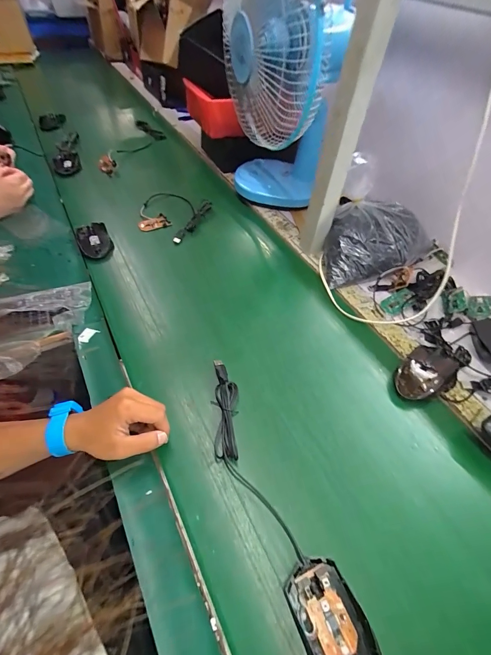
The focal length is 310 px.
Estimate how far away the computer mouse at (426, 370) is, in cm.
47.8
